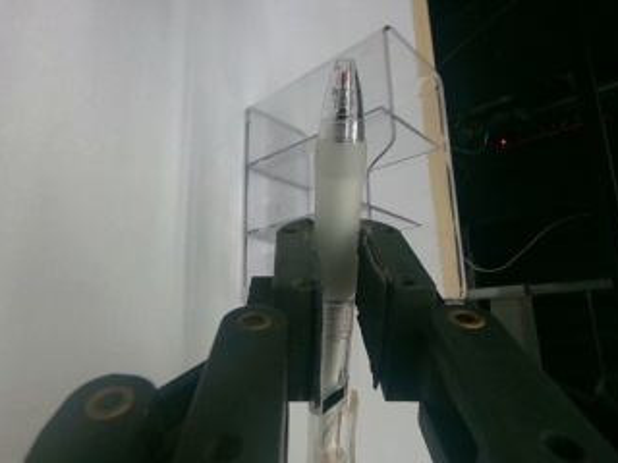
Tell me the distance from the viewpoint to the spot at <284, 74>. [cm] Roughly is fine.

About 30 centimeters from the camera.

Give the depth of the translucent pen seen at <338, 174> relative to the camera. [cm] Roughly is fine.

I'd estimate 9 centimeters.

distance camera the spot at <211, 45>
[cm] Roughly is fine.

I'd estimate 25 centimeters.

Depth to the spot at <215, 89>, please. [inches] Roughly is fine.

The camera is 10 inches from the spot at <215, 89>.

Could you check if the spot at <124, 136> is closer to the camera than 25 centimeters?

yep

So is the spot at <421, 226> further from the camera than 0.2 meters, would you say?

yep

